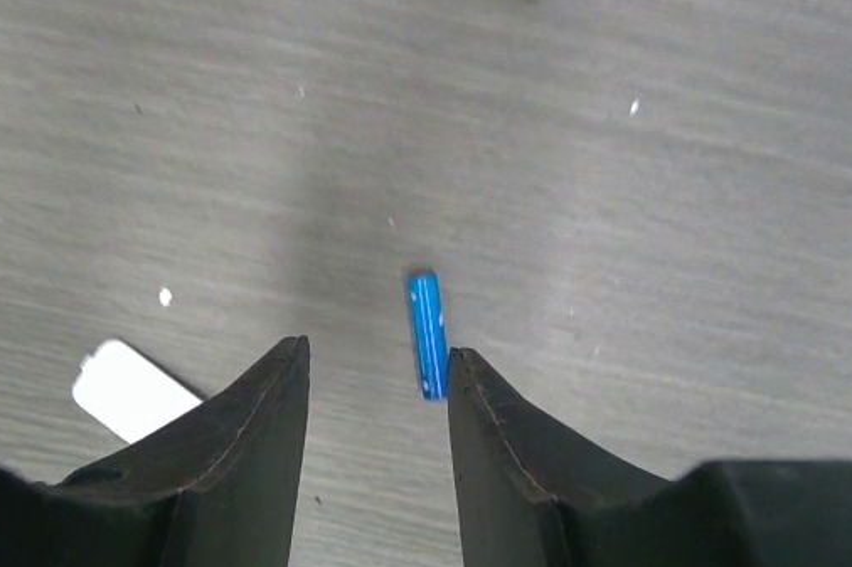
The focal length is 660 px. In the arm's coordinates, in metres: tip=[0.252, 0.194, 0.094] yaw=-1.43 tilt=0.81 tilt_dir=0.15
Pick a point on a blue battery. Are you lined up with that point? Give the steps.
Blue battery: at (426, 333)
Spot straight below the gripper: (381, 315)
Gap right in the image ≈ 0.015 m
Gap up in the image ≈ -0.006 m
Image right, in the arm's axes = (cos(yaw), sin(yaw)) = (cos(-1.43), sin(-1.43)) = (0.140, -0.990)
Image up, in the arm's axes = (-sin(yaw), cos(yaw)) = (0.990, 0.140)
Move = gap right × image right + gap up × image up = 0.015 × (0.140, -0.990) + (-0.006) × (0.990, 0.140) = (-0.004, -0.016) m
New position = tip + move = (0.252, 0.194) + (-0.004, -0.016) = (0.248, 0.178) m
Length of the move = √((-0.004)² + (-0.016)²) = 0.016 m
Lined up (within 0.02 m)? 0.016 < 0.02, so yes
